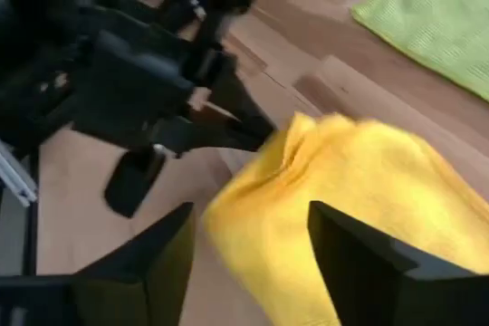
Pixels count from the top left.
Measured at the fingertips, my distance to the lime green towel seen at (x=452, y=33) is 0.223 metres.
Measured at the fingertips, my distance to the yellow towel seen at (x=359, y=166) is 0.115 metres.
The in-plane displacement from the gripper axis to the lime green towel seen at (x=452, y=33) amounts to 0.157 metres right and 0.071 metres up.
